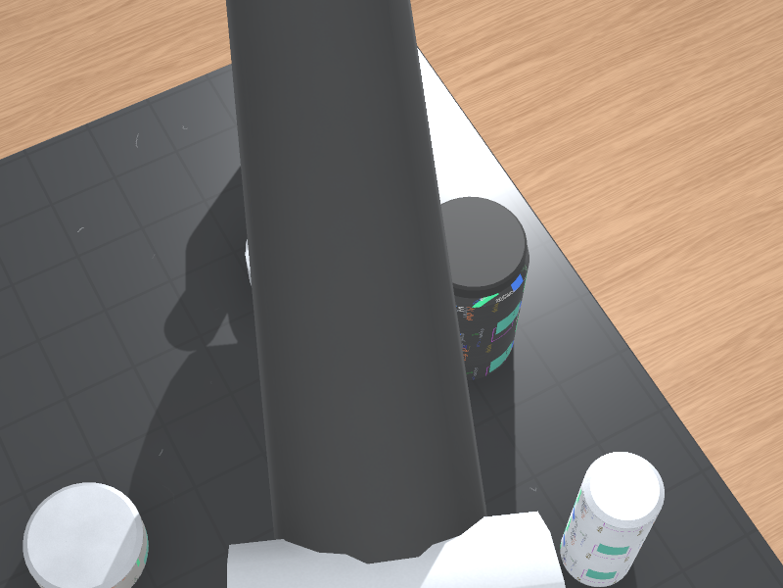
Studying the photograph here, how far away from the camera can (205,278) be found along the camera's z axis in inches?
43.95

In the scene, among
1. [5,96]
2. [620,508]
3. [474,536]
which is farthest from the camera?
[5,96]

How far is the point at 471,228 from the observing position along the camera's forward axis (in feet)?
3.19

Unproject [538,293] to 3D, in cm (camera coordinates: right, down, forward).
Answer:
(12.0, 0.0, 111.3)

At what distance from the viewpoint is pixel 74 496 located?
0.99 metres

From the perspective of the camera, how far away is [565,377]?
107.7cm

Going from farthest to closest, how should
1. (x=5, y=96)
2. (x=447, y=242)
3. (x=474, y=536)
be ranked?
(x=5, y=96) > (x=447, y=242) > (x=474, y=536)

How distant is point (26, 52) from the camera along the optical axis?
7.713ft

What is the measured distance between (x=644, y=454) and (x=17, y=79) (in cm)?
159.5

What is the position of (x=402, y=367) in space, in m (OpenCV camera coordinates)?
(0.003, 0.021, 0.396)

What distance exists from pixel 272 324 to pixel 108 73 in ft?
6.58

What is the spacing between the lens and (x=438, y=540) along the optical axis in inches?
14.94

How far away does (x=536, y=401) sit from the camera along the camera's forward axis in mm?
1067

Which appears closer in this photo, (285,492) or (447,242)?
(285,492)

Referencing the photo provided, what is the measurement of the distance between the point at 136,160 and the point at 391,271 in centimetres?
80.2

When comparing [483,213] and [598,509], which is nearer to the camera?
[598,509]

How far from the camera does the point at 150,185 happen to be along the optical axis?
3.804 feet

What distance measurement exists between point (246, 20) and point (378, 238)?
96 mm

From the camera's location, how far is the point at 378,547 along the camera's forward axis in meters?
0.38

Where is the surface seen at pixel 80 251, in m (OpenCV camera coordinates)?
(-0.255, -0.035, 1.127)

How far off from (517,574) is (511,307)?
0.63 m

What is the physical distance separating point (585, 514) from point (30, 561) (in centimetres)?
38.8
